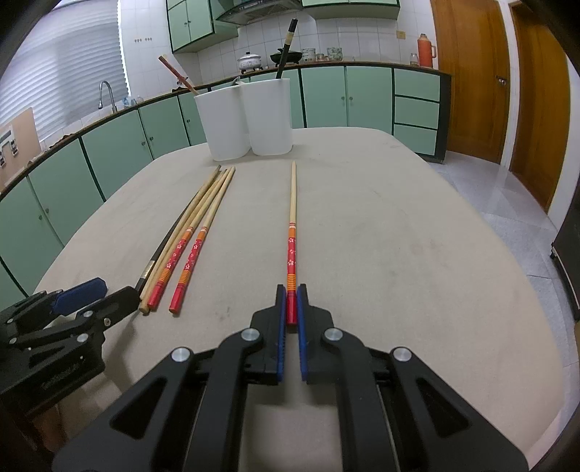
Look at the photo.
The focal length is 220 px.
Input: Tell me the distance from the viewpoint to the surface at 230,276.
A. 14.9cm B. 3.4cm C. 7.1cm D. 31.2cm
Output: A. 14.9cm
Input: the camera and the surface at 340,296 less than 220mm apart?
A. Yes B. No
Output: A. Yes
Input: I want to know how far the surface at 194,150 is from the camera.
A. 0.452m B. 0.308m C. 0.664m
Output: A. 0.452m
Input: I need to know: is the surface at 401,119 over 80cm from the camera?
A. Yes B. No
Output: A. Yes
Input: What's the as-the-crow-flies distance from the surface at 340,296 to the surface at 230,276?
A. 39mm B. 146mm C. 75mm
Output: C. 75mm
